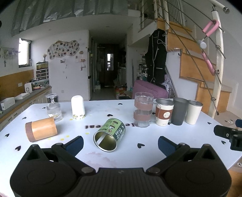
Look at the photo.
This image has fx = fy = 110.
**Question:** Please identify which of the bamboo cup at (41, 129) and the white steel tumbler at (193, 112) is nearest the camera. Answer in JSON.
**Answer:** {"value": "bamboo cup"}

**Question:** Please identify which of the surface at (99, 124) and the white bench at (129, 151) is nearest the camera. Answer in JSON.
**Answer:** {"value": "white bench at (129, 151)"}

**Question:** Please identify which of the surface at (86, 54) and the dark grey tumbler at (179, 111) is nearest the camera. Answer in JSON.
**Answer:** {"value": "dark grey tumbler at (179, 111)"}

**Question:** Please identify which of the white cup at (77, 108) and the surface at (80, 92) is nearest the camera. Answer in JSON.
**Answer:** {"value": "white cup at (77, 108)"}

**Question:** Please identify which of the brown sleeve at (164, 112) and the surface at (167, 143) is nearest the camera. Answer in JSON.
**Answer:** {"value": "surface at (167, 143)"}

